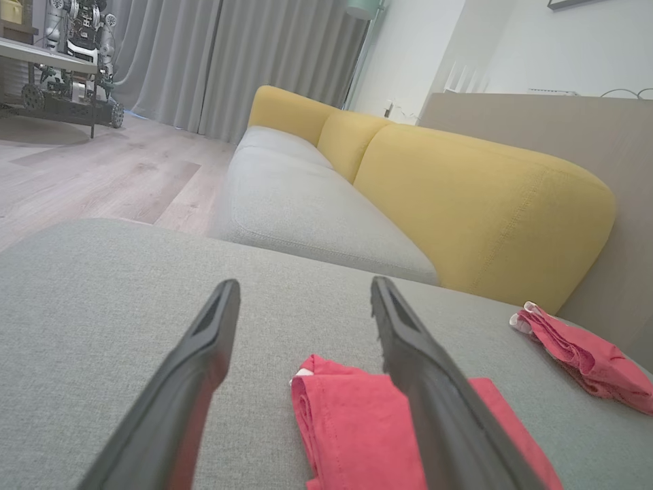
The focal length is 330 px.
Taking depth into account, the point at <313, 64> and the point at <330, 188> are 286.7 centimetres apart.
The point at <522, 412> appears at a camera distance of 37.1 centimetres.
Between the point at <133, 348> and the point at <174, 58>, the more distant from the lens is the point at <174, 58>.
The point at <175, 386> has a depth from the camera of 6.8 centimetres.
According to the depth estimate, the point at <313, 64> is 343.5 centimetres from the camera.
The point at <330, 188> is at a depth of 114.3 centimetres.
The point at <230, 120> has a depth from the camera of 351.0 centimetres.
